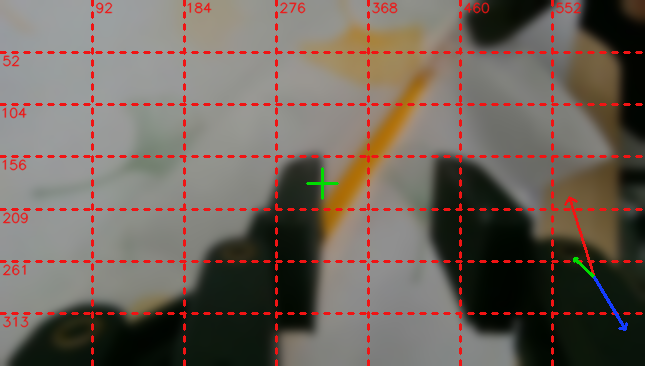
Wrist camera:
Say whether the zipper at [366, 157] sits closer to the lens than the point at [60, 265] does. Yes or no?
No.
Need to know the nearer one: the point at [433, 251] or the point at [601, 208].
point at [433, 251]
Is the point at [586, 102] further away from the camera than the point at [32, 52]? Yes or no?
Yes.
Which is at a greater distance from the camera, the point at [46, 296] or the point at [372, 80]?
point at [372, 80]
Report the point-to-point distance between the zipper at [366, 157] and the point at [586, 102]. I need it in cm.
25.1
